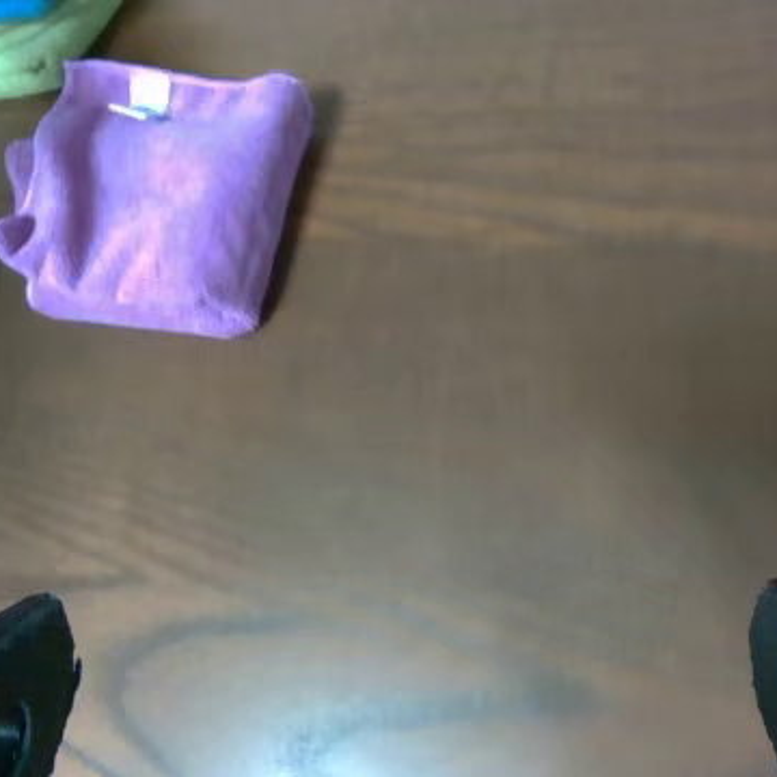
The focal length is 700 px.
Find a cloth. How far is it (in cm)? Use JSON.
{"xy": [139, 234], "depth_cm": 33.4}
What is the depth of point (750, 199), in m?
0.286
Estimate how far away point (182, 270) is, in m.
0.316
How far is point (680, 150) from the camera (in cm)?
30.5
